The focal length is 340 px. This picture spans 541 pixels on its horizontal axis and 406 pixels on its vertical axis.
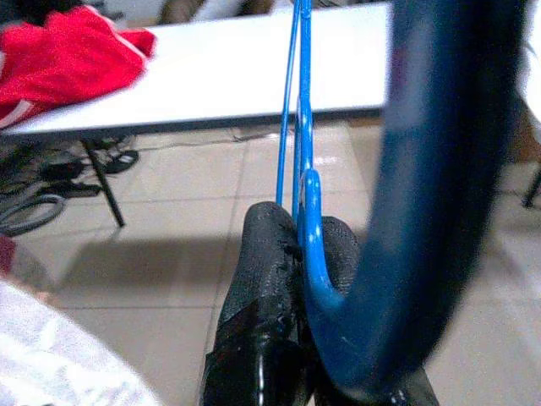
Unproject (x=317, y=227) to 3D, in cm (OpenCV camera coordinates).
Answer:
(1.0, 0.6, 7.2)

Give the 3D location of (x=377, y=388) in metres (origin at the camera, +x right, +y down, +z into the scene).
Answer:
(0.020, 0.035, 0.063)

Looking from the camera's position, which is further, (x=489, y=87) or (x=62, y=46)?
(x=62, y=46)

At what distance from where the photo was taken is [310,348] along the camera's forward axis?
2.52 inches

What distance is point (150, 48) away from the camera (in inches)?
25.02

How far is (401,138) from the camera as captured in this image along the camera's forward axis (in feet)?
0.202

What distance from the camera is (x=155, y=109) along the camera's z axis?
0.455m

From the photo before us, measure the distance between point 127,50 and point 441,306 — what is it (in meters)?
0.592

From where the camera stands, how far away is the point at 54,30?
1.612ft

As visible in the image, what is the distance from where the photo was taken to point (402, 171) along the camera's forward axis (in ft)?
0.200

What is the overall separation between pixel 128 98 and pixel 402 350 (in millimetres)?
516

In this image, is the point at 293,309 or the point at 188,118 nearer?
the point at 293,309

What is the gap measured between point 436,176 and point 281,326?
0.120 feet

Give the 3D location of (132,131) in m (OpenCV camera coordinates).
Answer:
(-0.174, -0.085, 0.435)

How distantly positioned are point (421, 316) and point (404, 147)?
3.0 cm

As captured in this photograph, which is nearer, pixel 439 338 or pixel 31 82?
pixel 439 338

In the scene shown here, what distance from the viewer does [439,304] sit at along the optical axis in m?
0.060

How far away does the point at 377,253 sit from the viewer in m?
0.065

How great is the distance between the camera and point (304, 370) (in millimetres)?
63

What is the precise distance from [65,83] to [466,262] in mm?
540
